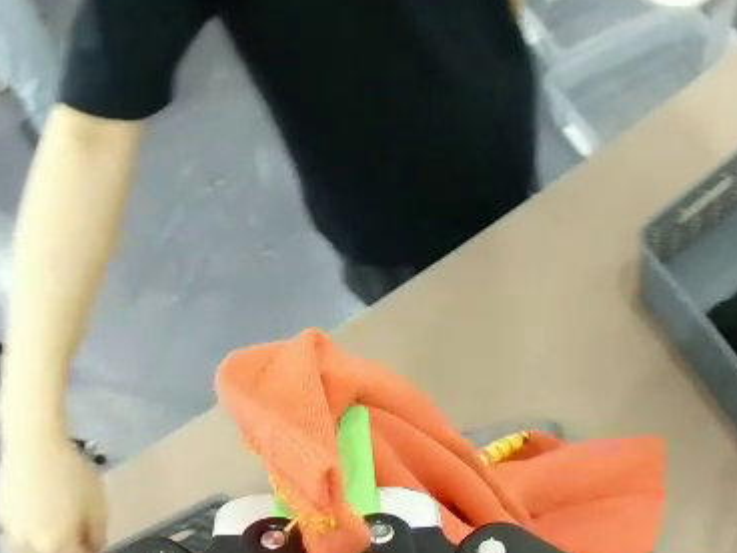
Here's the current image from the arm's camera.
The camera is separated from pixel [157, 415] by 180cm.
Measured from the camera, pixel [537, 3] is 202cm away.
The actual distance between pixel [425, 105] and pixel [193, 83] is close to 174cm.
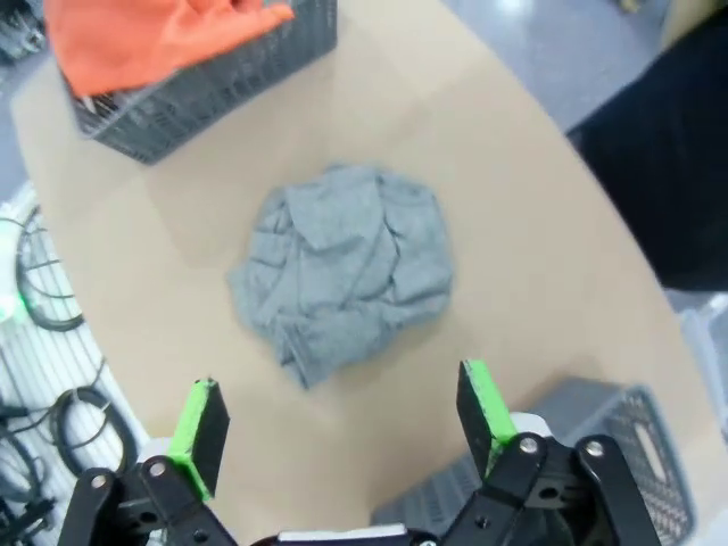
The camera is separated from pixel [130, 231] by 43cm.
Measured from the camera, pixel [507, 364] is 41cm away.
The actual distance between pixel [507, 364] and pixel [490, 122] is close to 27cm.
